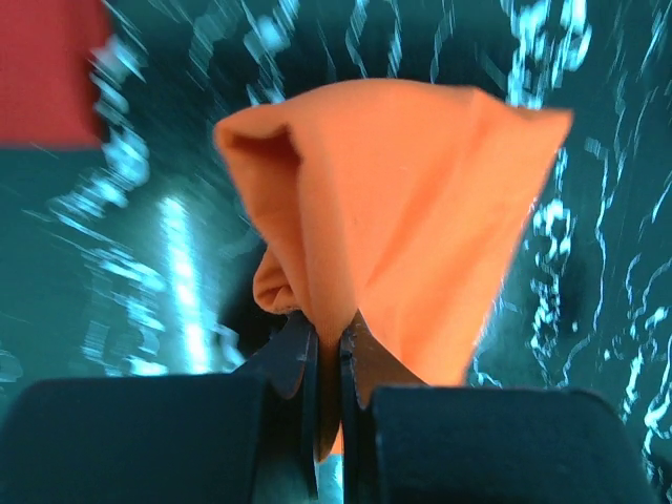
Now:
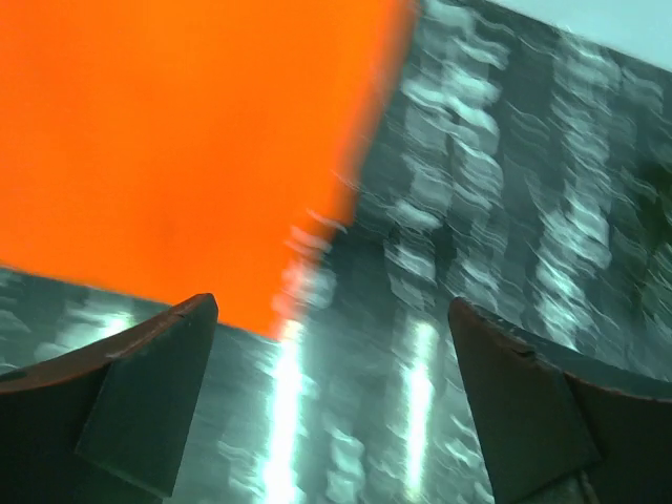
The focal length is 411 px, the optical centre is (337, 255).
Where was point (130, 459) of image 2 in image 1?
on the gripper
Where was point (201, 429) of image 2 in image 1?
[44, 335]
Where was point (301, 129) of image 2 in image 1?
out of view
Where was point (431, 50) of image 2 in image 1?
out of view
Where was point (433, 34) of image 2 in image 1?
out of view
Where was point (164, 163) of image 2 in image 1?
out of view
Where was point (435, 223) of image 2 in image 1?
[287, 43]
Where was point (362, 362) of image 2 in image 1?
[219, 244]
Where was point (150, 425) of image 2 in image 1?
on the gripper
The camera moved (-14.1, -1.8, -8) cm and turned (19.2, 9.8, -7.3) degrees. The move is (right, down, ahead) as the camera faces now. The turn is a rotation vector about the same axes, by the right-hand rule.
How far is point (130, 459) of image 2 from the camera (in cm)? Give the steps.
Match in image 1: it moves with the camera, so can't triangulate
Estimated depth ~ 9.1 cm
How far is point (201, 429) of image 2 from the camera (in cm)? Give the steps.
Match in image 1: (44, 335)
Lens distortion: small
Without the rotation = (44, 335) rotated by (-19.2, -9.8, 7.3) degrees = (-151, 465)
Parallax in x = -151 - 201 = -352 px
Pixels from centre = -151 - 337 = -488 px
Depth = (focal length * move right - pixels from centre * move ahead) / parallax = (411 * (-14.1) - (-488) * (-8)) / (-352) = (-5795.1 - 3904) / (-352) = -9699.1 / (-352) = 27.6 cm
